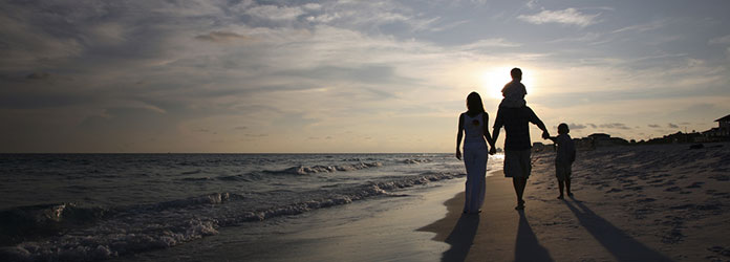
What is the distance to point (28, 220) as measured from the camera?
7.04 metres

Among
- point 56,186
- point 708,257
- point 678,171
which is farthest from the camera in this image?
point 56,186

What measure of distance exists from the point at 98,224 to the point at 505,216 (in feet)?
23.2

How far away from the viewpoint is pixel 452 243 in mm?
4094

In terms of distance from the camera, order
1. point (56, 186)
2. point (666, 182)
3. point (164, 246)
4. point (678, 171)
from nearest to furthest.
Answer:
point (164, 246)
point (666, 182)
point (678, 171)
point (56, 186)

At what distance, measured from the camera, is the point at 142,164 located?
137 ft

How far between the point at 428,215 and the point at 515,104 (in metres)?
2.30

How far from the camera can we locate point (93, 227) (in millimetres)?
6930

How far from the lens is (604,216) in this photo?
15.6 feet

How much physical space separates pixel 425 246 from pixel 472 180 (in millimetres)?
2012

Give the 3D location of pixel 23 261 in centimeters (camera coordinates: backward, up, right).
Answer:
(-448, -147, -385)

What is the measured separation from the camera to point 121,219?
25.4ft

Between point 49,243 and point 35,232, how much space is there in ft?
5.10

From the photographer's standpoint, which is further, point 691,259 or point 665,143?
point 665,143

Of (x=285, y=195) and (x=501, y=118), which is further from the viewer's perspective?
(x=285, y=195)

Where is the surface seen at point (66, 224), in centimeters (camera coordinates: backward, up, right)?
(-721, -170, -542)

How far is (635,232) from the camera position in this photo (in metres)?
3.70

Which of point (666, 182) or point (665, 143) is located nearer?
point (666, 182)

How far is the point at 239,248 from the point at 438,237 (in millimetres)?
2405

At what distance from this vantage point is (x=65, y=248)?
16.0 feet

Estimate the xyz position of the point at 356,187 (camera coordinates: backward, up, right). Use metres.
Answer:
(-13.71, -1.94, -0.31)

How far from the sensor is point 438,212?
23.1 ft

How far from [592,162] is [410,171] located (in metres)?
10.4
